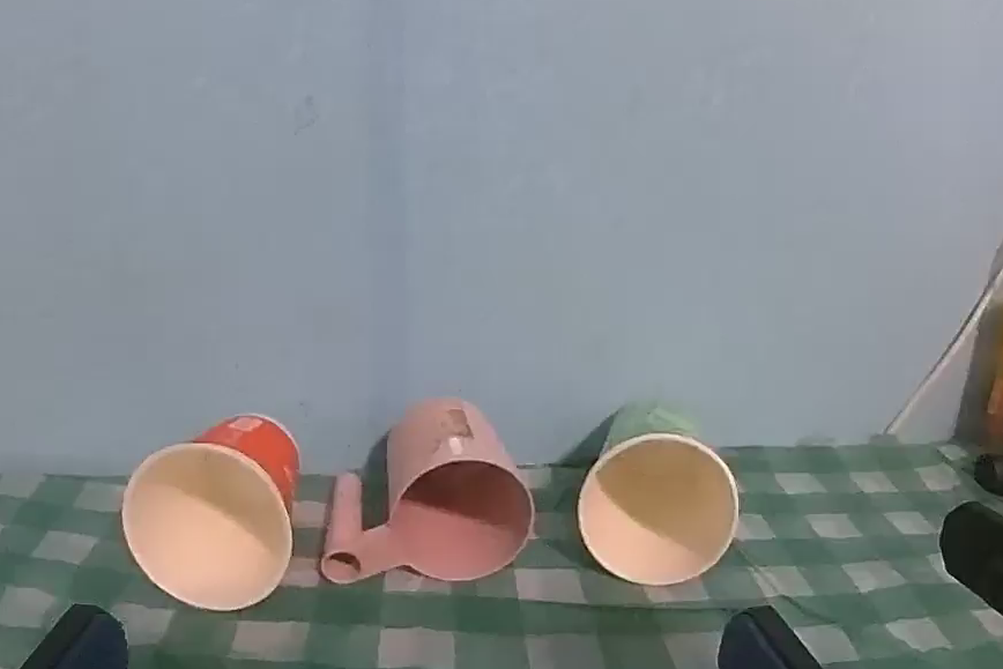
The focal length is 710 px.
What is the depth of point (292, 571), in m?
0.376
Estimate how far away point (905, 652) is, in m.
0.297
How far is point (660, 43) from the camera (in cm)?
39.1
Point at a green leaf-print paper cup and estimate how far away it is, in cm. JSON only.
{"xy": [658, 506], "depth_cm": 39.0}
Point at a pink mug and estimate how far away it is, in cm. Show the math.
Location: (459, 521)
Opposite edges: (425, 401), (427, 576)
Apparent size = √((427 - 425)² + (576 - 401)²) = 175 px
Actual size ≈ 10.2 cm
Distance from the camera = focal length · actual size / apparent size = 710 · 10.2 / 175 = 41.4 cm
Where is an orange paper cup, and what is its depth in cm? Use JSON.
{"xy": [208, 532], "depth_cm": 36.6}
